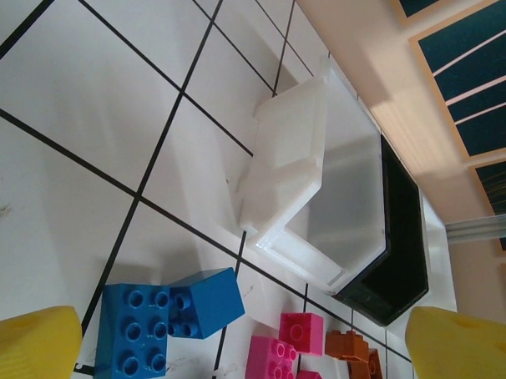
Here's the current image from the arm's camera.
Q1. When the blue lego at (x=134, y=316) is pulled away from the pink brick at (x=270, y=356), which side of the blue lego at (x=134, y=316) goes first, left or right?
A1. left

Q2. From the camera's view, to catch the pink brick at (x=270, y=356) before it topples sideways into the blue lego at (x=134, y=316), put the support on its right or left side?
A2. left

